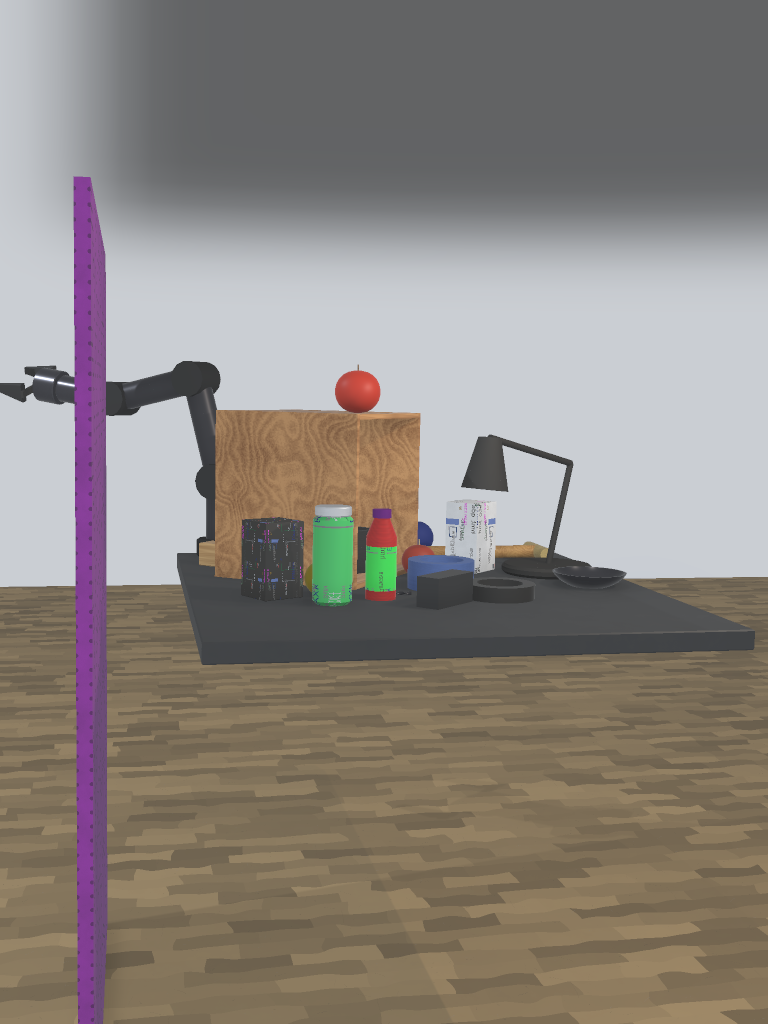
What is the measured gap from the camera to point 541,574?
6.907 feet

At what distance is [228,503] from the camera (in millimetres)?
2038

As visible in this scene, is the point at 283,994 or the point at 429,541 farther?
the point at 429,541

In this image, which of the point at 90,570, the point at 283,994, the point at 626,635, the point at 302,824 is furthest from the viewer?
the point at 302,824

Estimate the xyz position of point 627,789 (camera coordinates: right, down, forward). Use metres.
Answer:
(0.681, 0.776, 3.307)

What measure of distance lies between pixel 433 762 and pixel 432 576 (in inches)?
72.02

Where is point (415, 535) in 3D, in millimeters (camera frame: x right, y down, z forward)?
(58, 43, 2175)

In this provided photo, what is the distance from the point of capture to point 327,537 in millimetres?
1783

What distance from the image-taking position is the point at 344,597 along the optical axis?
5.900 ft

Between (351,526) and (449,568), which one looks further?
(449,568)

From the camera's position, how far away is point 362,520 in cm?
221.8

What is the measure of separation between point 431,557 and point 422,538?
35.2 cm

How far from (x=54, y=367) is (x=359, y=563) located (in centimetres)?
85.2

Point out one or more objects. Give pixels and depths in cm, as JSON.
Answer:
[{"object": "block", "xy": [444, 589], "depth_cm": 179.7}, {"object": "bottle", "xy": [381, 557], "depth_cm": 184.6}]

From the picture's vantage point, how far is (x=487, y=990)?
2173mm

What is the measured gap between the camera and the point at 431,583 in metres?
1.790

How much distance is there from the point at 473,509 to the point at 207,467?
52.3cm

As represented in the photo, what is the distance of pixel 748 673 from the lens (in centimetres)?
474.7
